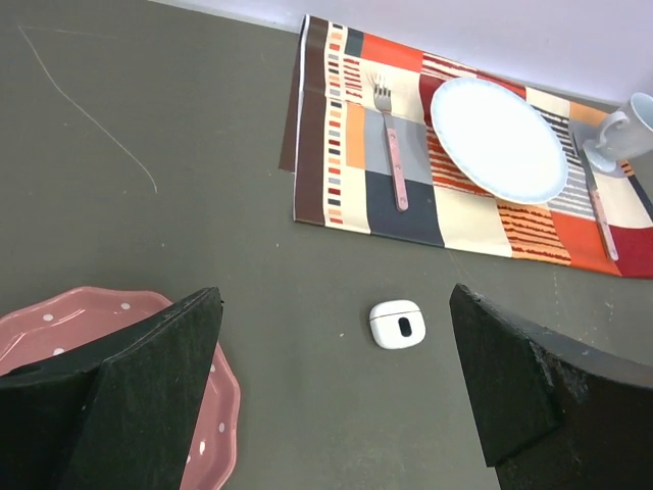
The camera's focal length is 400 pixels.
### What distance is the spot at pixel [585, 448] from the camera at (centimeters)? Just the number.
7.0

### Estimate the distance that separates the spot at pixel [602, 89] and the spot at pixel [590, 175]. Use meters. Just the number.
0.256

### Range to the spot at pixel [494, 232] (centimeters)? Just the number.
49.0

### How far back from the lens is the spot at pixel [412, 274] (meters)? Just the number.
0.430

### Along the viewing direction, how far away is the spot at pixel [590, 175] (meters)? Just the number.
0.613

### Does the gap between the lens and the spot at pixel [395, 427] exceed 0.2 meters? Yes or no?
yes

